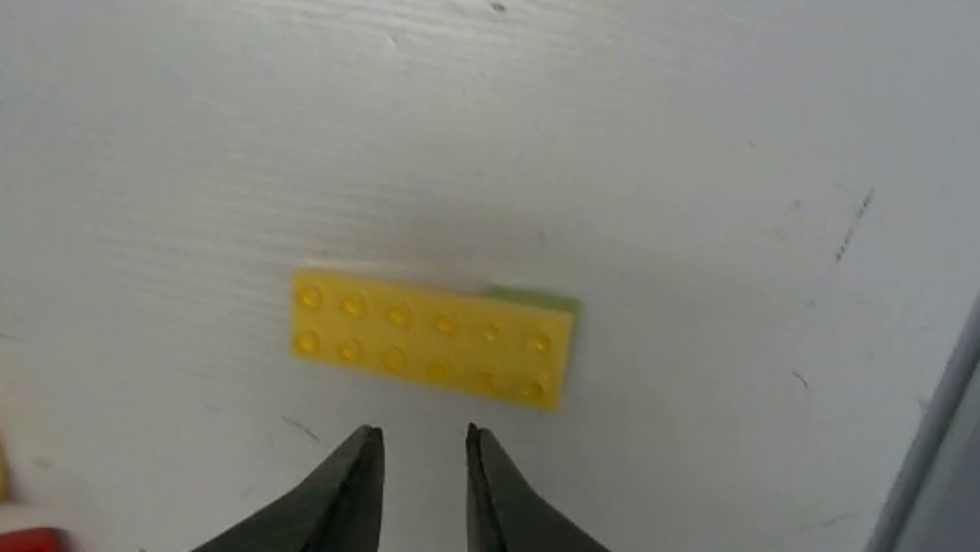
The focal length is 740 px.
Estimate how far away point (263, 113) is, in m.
0.240
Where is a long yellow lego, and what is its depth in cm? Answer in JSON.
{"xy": [494, 348], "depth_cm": 23.5}
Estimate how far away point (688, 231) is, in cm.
25.5
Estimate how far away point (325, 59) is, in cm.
23.5
